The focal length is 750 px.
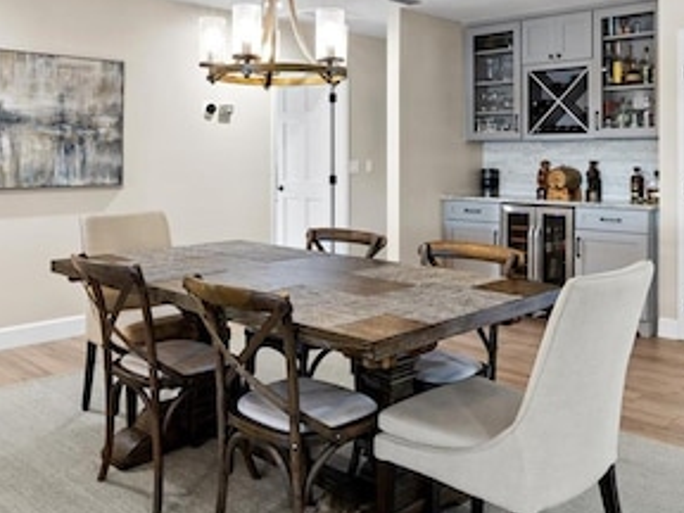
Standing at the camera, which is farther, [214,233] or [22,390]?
[214,233]

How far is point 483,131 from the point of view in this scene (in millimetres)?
6259

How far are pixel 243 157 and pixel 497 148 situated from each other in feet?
7.31

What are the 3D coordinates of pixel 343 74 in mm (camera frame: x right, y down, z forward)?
(4, -738, 2961)

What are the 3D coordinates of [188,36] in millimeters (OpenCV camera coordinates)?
(-1144, -1647, 5439)

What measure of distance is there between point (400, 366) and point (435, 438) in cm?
49

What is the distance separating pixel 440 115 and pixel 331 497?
4.09m

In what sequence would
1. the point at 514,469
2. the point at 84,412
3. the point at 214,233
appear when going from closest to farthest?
the point at 514,469 < the point at 84,412 < the point at 214,233

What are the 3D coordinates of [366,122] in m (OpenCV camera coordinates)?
(0.23, -1.25, 6.83)

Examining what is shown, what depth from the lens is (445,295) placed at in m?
2.57

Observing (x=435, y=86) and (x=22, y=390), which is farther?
(x=435, y=86)

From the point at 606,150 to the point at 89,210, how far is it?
12.9 ft

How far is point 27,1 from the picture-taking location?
4604 millimetres

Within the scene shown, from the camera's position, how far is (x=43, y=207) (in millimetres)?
4868

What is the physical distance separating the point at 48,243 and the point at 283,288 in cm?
280

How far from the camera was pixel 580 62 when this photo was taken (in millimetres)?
5586

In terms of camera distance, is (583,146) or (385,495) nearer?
(385,495)

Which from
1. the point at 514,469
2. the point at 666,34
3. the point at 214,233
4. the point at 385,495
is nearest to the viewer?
the point at 514,469

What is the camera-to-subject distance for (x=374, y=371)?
8.56 feet

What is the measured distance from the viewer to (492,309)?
2.35 metres

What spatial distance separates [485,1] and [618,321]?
3901 millimetres

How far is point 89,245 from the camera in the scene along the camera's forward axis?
370cm

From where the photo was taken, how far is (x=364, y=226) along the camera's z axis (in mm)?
6924
